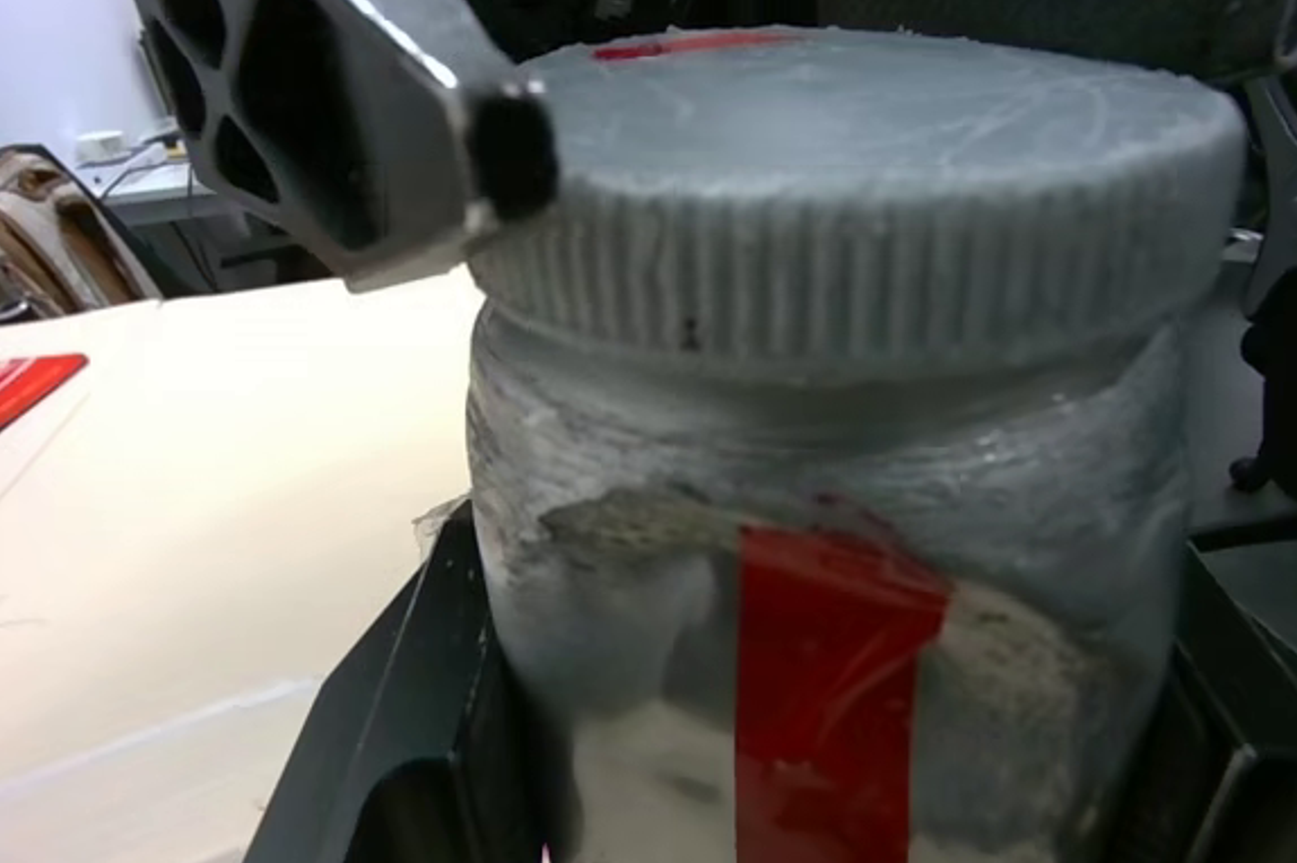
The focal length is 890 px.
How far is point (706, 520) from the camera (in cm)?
5.5
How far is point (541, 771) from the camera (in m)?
0.067
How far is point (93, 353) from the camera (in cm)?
69.2
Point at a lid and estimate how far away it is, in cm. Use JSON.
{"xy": [801, 204], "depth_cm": 4.9}
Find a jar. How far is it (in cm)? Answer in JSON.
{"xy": [771, 480], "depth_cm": 5.4}
